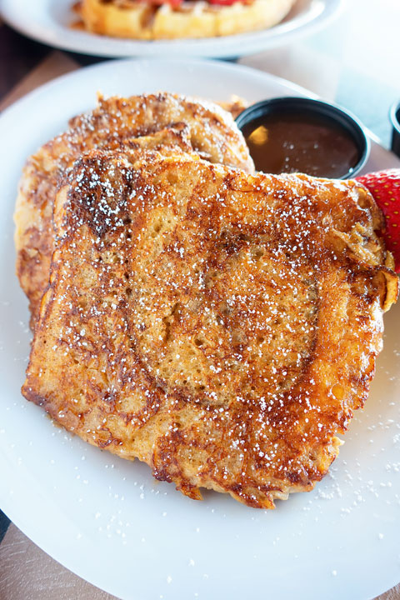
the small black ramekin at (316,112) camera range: 38.8 centimeters
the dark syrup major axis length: 5.5 centimeters
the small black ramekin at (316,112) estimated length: 5.9 centimeters
